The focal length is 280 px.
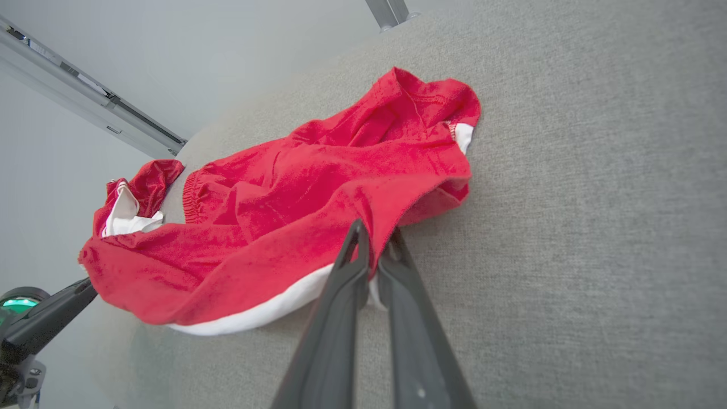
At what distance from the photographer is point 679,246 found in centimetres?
10.8

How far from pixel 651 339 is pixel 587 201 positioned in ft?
0.20

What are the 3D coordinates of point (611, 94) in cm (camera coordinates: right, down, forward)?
(13.6, -6.0, 15.0)

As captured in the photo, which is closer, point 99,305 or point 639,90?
point 639,90

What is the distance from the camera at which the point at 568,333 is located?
116 mm

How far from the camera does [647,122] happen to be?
134mm

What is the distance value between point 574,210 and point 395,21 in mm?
640

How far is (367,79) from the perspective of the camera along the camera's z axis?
29.1 cm

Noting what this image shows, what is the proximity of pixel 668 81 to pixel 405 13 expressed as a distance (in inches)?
23.14

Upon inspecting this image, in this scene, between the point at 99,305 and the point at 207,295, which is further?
the point at 99,305

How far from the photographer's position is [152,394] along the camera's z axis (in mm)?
269

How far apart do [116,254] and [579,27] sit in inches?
15.14

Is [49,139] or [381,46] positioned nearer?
[381,46]

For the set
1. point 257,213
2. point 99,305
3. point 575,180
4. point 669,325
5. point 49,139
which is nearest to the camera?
point 669,325

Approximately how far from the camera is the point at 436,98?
190 millimetres

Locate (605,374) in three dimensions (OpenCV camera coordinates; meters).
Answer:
(0.094, 0.067, 0.105)

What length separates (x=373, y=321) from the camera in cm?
16.3

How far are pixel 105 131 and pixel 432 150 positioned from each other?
1053 mm

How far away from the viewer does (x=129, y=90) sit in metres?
0.96

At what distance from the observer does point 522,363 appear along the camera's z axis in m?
0.12

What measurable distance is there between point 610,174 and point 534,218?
0.133 feet

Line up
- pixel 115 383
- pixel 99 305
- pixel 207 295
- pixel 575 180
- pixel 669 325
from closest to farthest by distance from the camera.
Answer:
1. pixel 669 325
2. pixel 575 180
3. pixel 207 295
4. pixel 115 383
5. pixel 99 305

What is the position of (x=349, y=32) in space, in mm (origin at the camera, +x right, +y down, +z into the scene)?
(-34, -413, 669)
